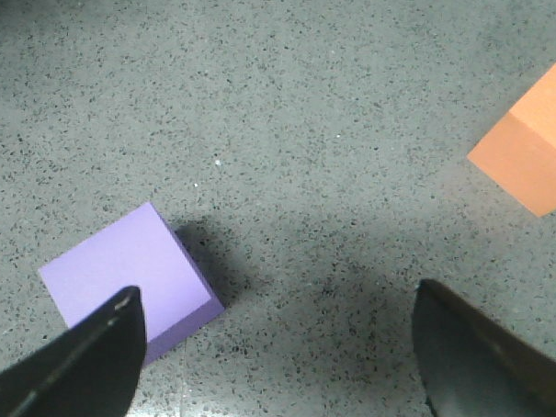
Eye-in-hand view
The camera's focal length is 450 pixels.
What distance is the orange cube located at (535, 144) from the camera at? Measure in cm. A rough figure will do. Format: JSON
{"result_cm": 25}
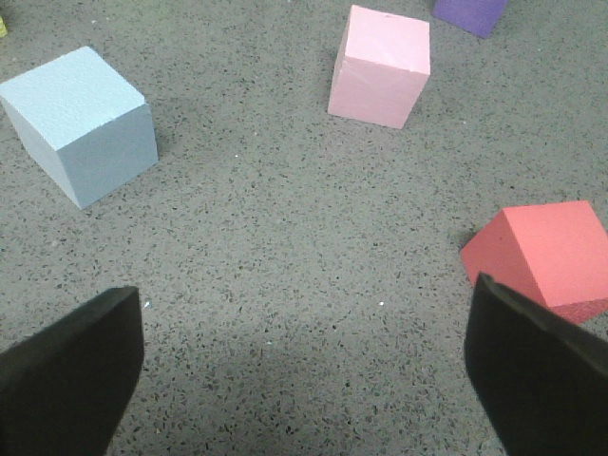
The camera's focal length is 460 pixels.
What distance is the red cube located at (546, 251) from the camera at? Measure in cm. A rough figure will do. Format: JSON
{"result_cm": 26}
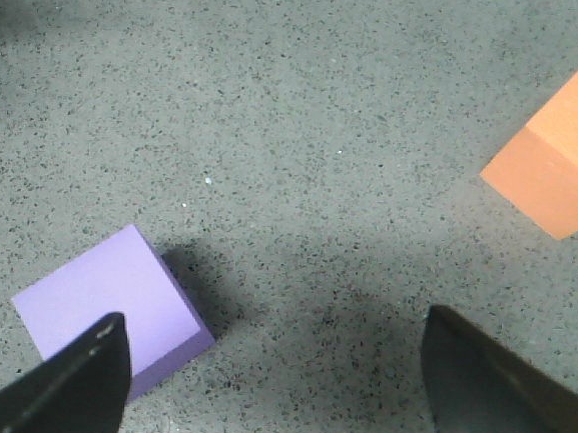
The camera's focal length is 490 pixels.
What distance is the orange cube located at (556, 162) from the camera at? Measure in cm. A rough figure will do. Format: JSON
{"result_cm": 25}
